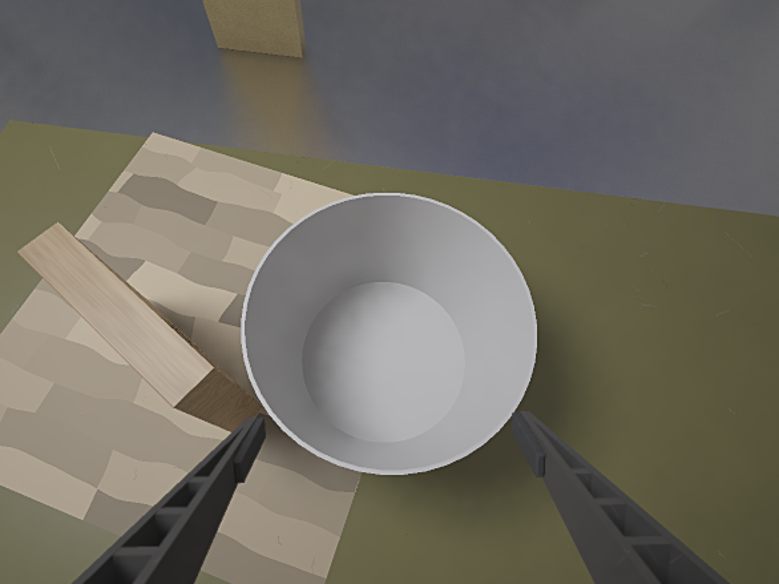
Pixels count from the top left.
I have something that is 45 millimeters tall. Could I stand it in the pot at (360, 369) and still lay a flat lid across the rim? Yes
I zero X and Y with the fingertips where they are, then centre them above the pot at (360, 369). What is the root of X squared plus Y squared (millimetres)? 78
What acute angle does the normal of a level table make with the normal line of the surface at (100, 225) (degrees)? 0
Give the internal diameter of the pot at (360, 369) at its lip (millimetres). 171
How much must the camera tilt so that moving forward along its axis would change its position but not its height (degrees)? 67
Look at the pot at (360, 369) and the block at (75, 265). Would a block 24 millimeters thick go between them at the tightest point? No
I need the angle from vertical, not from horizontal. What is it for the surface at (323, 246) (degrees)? 13
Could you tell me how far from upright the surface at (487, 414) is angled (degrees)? 12
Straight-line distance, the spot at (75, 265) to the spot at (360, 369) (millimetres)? 199
